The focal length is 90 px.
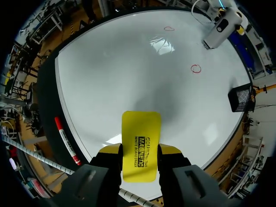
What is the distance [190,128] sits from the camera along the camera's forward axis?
184 millimetres

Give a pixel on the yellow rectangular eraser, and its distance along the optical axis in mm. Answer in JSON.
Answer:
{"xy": [141, 142], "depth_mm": 98}

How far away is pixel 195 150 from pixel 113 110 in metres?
0.221

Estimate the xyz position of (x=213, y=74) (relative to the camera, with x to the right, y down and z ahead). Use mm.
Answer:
(225, -96, 200)

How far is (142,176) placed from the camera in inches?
3.65

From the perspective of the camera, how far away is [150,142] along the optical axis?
9.9 centimetres

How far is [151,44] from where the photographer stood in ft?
0.653

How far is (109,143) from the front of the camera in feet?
0.572

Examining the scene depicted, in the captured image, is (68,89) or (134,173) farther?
(68,89)

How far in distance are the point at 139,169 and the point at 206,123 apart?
19.8 centimetres

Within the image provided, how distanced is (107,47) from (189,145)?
0.327 metres

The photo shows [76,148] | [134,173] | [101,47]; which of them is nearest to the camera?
[134,173]

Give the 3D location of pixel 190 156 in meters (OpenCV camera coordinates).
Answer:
(0.128, 0.129, 0.178)

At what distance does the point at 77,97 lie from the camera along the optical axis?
0.591 feet

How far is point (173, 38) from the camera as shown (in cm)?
20.5

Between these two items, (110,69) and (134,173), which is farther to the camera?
(110,69)

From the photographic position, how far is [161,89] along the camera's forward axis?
0.619ft

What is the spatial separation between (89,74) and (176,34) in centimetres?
28.7
